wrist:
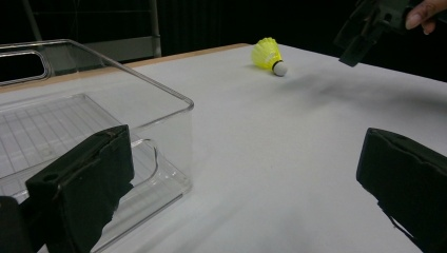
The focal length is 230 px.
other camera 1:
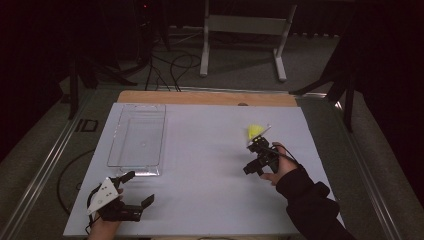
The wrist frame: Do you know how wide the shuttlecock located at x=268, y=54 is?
5.6 cm.

